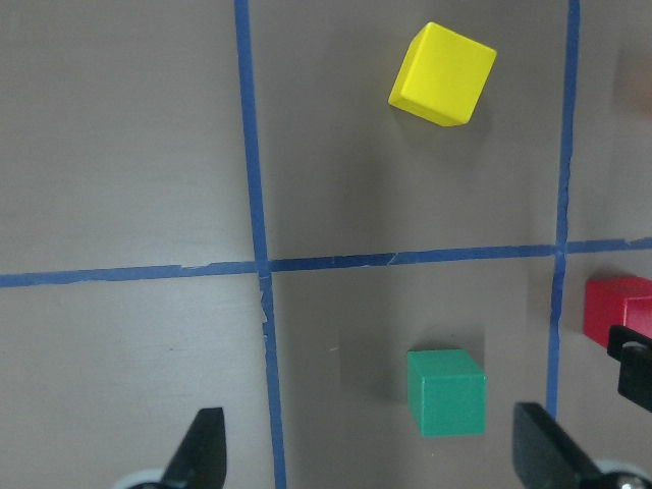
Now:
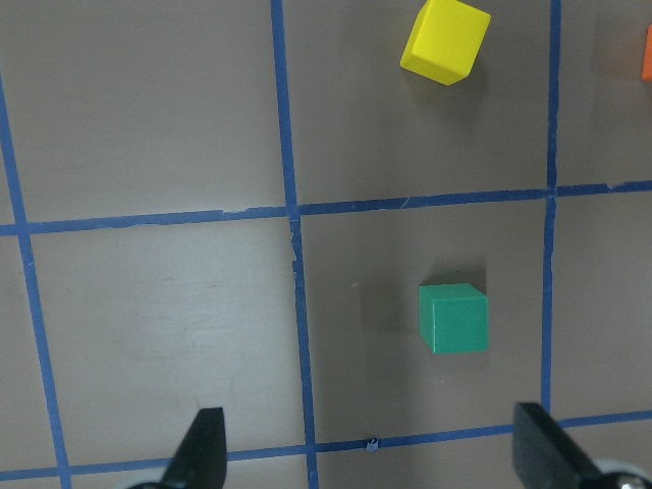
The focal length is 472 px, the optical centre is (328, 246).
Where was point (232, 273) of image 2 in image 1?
[193, 336]
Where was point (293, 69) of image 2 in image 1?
[264, 105]
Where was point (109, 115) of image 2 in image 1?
[48, 156]
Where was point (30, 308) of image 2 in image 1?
out of view
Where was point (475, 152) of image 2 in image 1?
[474, 202]
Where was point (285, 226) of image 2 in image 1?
[254, 284]
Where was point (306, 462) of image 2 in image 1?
out of view
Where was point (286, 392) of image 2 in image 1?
[255, 467]
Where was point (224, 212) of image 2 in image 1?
[183, 267]
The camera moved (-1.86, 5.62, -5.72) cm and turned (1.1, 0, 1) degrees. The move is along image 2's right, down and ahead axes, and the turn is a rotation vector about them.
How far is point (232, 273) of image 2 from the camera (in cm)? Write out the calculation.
In image 1: (193, 336)
Lens distortion: small
Corrected for the turn = (193, 336) rotated by (-1.1, 0, -1) degrees = (194, 348)
Parallax in y = 348 - 273 = 75 px
Pixels from centre = 348 - 246 = 102 px
Depth = (focal length × move down - pixels from centre × move ahead) / parallax = (472 × 5.62 - 102 × (-5.72)) / 75 = (2652.64 - (-583.44)) / 75 = 3236.08 / 75 = 43.1 cm
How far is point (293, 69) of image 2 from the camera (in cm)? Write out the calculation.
In image 1: (264, 105)
Lens distortion: small
Corrected for the turn = (264, 105) rotated by (-1.1, 0, -1) degrees = (262, 116)
Parallax in y = 116 - 69 = 47 px
Pixels from centre = 116 - 246 = -130 px
Depth = (focal length × move down - pixels from centre × move ahead) / parallax = (472 × 5.62 - (-130) × (-5.72)) / 47 = (2652.64 - 743.6) / 47 = 1909.04 / 47 = 40.6 cm
